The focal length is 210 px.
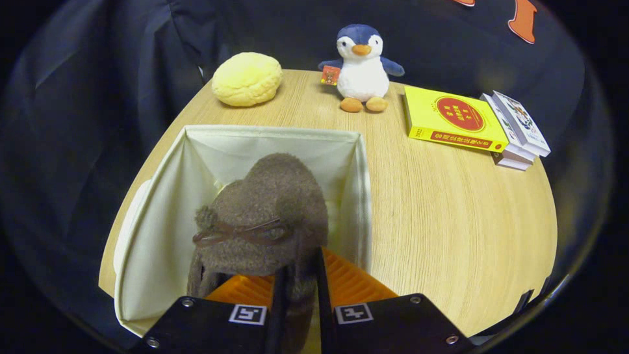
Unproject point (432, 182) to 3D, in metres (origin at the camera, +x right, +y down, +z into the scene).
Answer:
(0.227, 0.014, 0.367)

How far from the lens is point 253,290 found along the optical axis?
0.088 meters

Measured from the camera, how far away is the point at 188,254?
22.6 cm

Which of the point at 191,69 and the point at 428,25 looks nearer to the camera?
the point at 428,25

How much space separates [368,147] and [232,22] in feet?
2.380

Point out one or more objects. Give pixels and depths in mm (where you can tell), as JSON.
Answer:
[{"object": "wooden table", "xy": [451, 228], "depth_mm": 314}, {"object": "fuzzy brown shoe", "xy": [269, 208]}, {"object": "open white fabric storage box", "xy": [166, 195], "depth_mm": 190}, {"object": "yellow book", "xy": [455, 119], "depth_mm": 396}, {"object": "yellow bun-shaped cushion", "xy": [247, 78], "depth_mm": 383}]

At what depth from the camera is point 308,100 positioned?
48.5 cm

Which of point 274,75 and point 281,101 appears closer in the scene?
point 274,75

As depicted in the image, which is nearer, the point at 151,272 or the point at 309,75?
the point at 151,272

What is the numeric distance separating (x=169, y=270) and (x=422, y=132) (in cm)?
50.8

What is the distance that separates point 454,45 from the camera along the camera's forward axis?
418mm

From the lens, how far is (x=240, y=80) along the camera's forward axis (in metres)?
0.381

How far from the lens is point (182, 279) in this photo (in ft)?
0.668

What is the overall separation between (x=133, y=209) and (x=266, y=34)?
28.79 inches

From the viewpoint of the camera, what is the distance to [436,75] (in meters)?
0.541

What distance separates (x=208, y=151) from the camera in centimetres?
23.8

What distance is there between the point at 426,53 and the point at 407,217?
568 millimetres

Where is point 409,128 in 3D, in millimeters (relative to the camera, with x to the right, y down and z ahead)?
(204, -115, 412)
